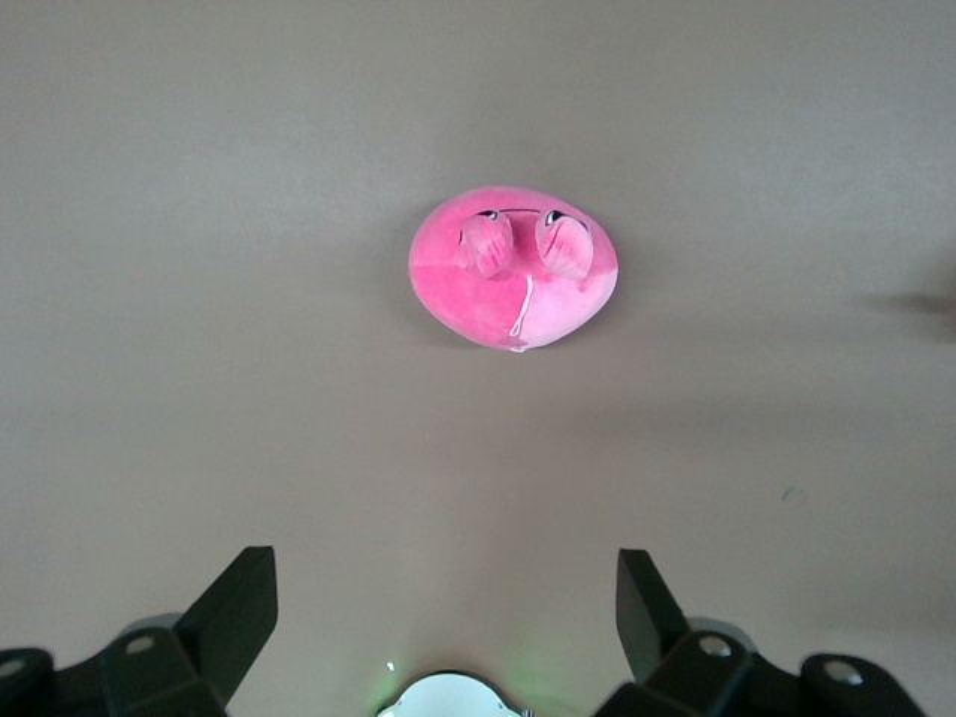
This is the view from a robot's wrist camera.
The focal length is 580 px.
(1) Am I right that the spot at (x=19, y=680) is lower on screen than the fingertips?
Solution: Yes
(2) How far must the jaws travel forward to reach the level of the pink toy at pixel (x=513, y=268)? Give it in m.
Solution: 0.319m
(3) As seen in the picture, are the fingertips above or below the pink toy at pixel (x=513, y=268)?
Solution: Below
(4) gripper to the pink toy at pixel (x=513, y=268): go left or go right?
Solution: Right
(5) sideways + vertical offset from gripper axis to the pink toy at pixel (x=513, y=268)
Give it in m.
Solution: 0.034m to the right / 0.113m up
